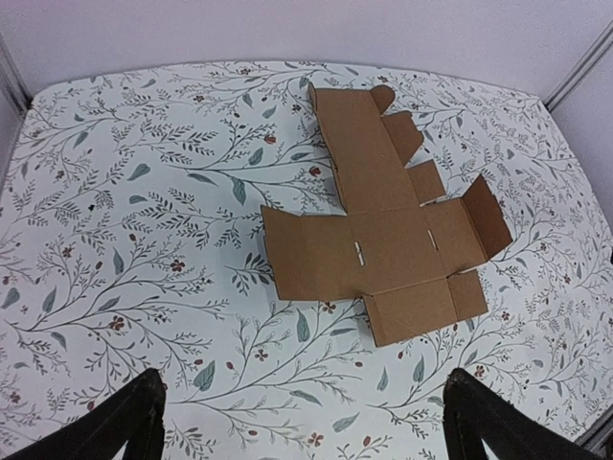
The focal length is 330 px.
Operator: What depth would a depth sensor at the camera report for the spot at pixel <378, 442>?
Robot: 283 millimeters
Operator: distance from camera to the paper box at <384, 230>?
Robot: 390 millimeters
Operator: When you look at this photo, can you tell me which of the two, the spot at pixel <401, 29> or the spot at pixel <49, 341>, is positioned farther away from the camera that took it?
Robot: The spot at pixel <401, 29>
Operator: Where along the depth axis is the spot at pixel <277, 43>, counting from the camera?
Robot: 471 millimeters
Operator: Would you say the spot at pixel <312, 235> lies more than 180 millimeters from where the camera is?
Robot: Yep
Operator: distance the paper box at <384, 230> and the spot at pixel <277, 43>
Robot: 340 millimeters
Operator: How far from the camera would you say the spot at pixel <567, 103> is?
Robot: 624 millimeters
